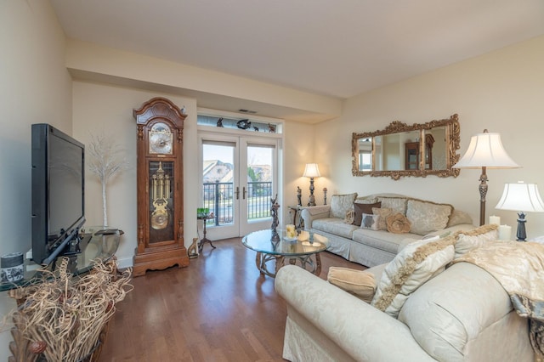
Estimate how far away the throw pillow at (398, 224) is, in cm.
328.1
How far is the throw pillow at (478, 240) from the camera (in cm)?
150.2
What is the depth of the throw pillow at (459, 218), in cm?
306.6
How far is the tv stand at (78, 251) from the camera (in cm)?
179.4
